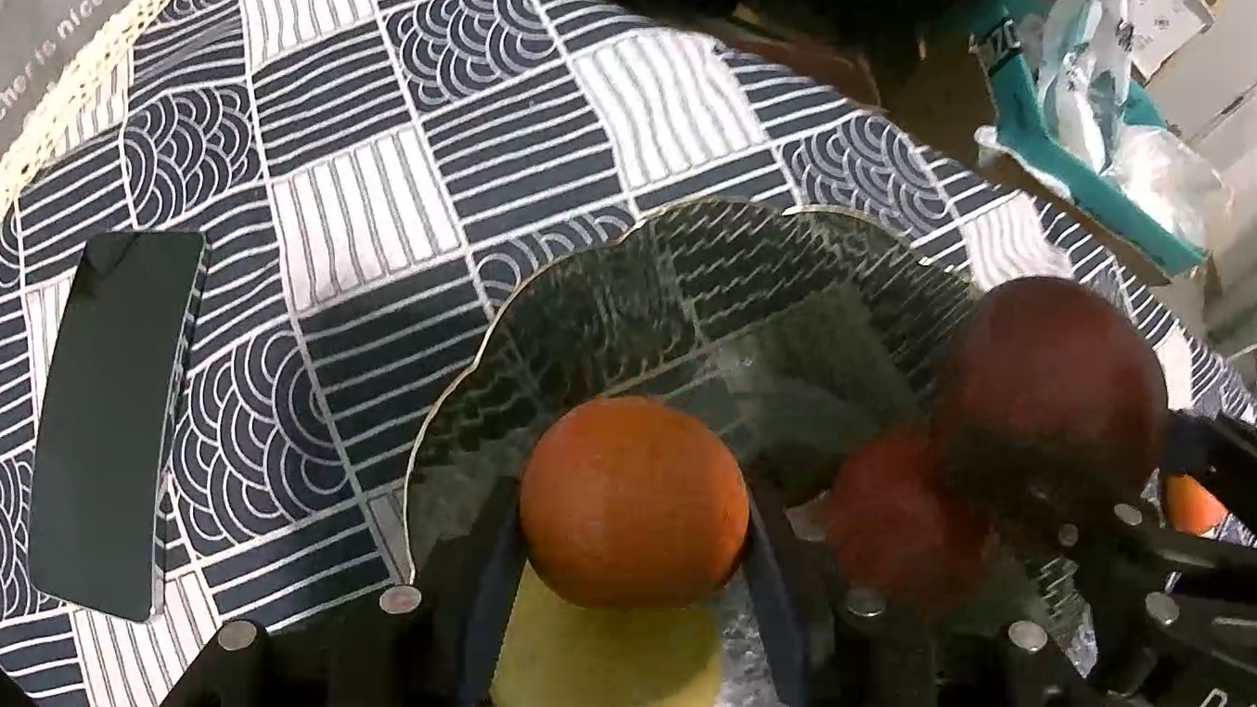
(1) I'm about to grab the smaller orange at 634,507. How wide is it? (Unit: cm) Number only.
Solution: 4.2
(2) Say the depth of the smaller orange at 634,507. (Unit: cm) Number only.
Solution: 9.6
